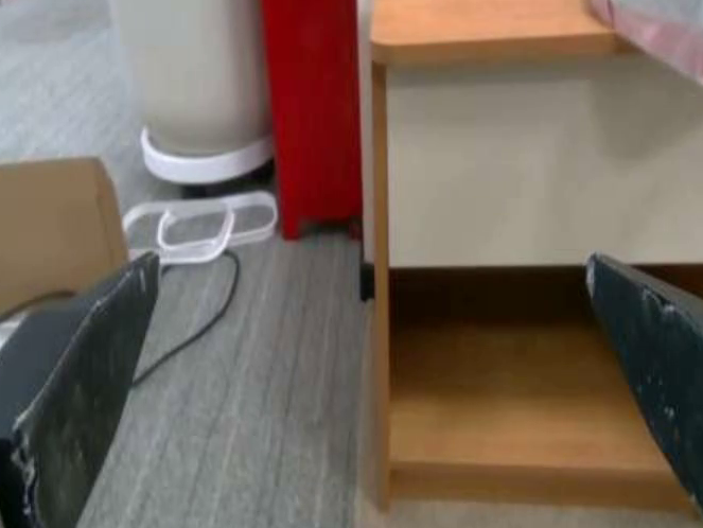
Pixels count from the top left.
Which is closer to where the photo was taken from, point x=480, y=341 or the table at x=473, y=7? table at x=473, y=7
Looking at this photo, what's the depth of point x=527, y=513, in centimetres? 63.4
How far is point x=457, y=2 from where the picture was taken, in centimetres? 46.2
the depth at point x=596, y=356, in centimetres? 71.0
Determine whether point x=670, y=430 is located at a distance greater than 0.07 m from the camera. Yep
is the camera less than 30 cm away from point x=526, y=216 Nope
